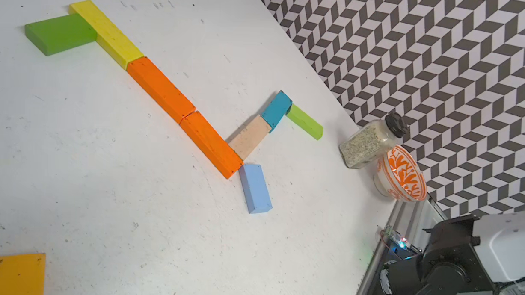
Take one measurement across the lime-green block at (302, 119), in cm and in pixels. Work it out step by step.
Physical size ≈ 7.8 cm
Edges: (289, 109), (322, 135)
Size in the image = sqrt((322 - 289)^2 + (135 - 109)^2) = 42 px
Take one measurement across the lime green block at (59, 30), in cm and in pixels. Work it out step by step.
Physical size ≈ 3.8 cm
Edges: (56, 17), (65, 50)
Size in the image = sqrt((65 - 56)^2 + (50 - 17)^2) = 34 px
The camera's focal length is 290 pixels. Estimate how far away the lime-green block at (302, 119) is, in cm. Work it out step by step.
Distance from the camera = focal length * physical size / size in the image = 290 * 7.8 / 42 = 53.9 cm
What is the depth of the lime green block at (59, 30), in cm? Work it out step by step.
Distance from the camera = focal length * physical size / size in the image = 290 * 3.8 / 34 = 32.4 cm
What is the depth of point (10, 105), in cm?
26.6
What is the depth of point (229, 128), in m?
0.416
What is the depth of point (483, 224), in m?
0.330
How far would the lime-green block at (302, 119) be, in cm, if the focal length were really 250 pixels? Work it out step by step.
Distance from the camera = focal length * physical size / size in the image = 250 * 7.8 / 42 = 46.4 cm
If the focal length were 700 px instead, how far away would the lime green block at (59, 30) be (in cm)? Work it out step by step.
Distance from the camera = focal length * physical size / size in the image = 700 * 3.8 / 34 = 78.2 cm
